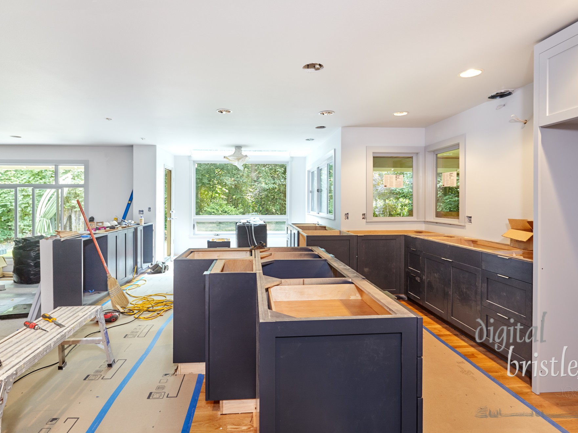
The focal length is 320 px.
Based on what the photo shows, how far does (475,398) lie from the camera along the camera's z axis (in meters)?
2.26

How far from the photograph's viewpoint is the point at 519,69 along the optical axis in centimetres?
272

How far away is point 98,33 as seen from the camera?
204 cm

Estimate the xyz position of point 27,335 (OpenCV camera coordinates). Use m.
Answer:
(-1.64, 0.75, 1.97)

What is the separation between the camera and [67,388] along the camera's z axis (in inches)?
87.0

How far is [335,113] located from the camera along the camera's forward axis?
4.02 metres

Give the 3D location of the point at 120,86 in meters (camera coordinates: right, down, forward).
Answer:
(-1.60, -1.23, 3.02)

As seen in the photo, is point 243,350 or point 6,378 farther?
point 243,350

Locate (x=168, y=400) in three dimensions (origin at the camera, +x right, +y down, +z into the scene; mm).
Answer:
(-803, 1220, 2115)

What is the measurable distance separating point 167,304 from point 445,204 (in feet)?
12.7

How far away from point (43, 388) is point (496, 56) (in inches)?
160

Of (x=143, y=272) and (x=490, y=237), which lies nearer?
(x=490, y=237)

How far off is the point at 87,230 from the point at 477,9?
5.41 meters

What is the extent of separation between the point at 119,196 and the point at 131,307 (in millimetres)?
3429

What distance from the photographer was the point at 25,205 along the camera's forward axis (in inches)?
247

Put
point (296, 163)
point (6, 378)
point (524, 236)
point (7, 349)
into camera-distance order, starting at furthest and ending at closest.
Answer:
1. point (296, 163)
2. point (524, 236)
3. point (7, 349)
4. point (6, 378)

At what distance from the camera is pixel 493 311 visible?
2830 mm

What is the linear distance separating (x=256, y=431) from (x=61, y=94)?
139 inches

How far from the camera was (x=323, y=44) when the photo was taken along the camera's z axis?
2.25 m

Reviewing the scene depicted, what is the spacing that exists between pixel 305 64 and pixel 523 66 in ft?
5.69

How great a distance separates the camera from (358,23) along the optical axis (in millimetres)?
2001

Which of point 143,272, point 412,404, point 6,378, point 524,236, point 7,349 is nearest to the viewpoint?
point 412,404
